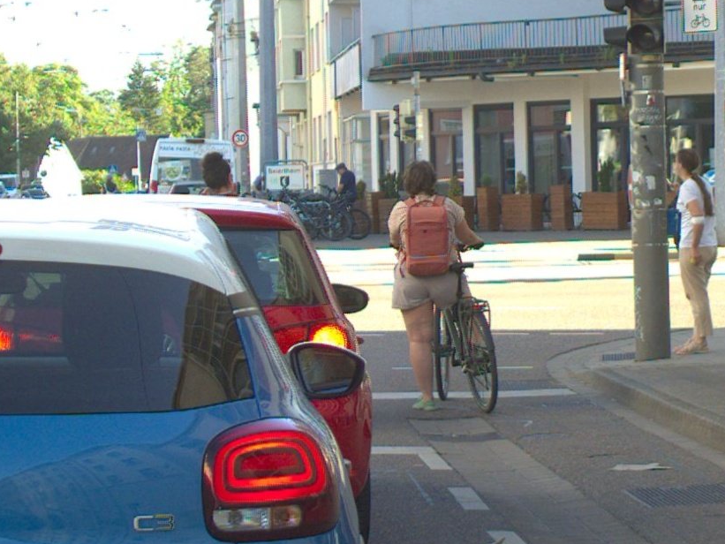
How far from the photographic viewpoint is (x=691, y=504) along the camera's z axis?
1433 centimetres

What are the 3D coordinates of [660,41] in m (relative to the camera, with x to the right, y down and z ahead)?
(7.32, -5.63, 74.20)

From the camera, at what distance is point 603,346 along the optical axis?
26353 mm

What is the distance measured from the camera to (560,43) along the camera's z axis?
74.0 metres

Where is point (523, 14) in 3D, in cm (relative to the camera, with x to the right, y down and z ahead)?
(393, -625, 7390)

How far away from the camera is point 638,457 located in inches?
665

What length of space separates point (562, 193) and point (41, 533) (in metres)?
62.1

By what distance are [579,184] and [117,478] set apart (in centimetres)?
6161

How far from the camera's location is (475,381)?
2135cm

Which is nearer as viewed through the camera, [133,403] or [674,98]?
[133,403]

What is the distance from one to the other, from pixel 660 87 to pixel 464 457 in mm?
52913

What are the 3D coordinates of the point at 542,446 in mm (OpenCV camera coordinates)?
(1074, 1031, 18021)

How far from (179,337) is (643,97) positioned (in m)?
64.7

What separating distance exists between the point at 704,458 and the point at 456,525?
323 centimetres

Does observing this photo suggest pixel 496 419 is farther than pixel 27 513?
Yes

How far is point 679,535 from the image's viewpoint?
43.4 feet

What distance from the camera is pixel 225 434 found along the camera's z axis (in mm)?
5810

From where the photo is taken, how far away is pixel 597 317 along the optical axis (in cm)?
3046

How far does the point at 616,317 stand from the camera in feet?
99.8

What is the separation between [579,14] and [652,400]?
5417 centimetres

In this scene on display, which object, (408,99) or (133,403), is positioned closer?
(133,403)

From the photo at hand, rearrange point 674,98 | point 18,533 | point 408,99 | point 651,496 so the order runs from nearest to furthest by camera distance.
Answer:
point 18,533 → point 651,496 → point 674,98 → point 408,99

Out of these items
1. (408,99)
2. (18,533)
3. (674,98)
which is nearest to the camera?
(18,533)
